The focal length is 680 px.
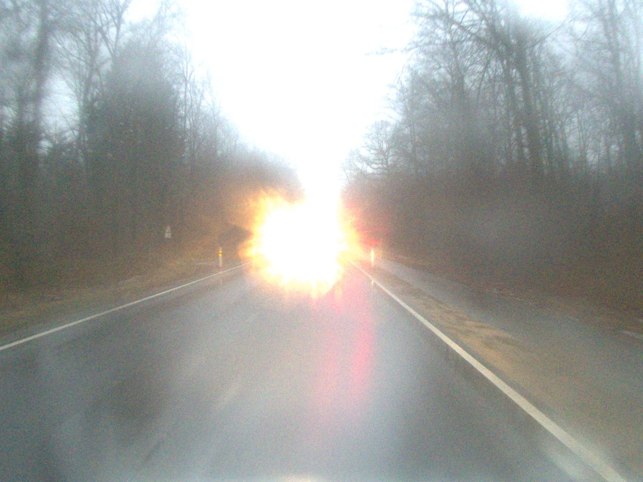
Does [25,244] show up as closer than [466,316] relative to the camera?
No

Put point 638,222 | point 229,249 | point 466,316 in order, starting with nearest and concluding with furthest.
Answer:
1. point 466,316
2. point 638,222
3. point 229,249

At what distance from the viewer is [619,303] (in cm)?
1889

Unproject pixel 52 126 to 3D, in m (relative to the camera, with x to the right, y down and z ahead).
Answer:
(-11.37, -4.63, 29.19)

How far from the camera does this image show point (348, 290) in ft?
97.9

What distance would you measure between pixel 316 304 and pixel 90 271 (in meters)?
10.3

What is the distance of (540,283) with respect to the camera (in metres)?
26.5

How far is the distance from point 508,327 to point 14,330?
9216 millimetres

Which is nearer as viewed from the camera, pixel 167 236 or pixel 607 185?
pixel 607 185

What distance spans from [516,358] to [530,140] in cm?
2222

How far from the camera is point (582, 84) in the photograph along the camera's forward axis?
24.8 metres

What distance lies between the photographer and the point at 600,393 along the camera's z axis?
7292 mm

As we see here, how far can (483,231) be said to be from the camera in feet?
116

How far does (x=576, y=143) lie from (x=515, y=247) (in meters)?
12.0

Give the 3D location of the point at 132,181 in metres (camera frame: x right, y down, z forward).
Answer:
(-15.38, -4.61, 55.87)

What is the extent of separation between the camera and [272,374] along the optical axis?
7590 millimetres

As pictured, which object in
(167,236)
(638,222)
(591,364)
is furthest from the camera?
(167,236)

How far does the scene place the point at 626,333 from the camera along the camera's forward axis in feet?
40.4

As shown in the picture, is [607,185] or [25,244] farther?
[25,244]

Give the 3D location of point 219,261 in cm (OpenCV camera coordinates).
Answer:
(-558, 106, 3766)

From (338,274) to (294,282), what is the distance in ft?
6.55

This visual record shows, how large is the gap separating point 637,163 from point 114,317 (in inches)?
570

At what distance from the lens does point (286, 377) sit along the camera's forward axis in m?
7.66
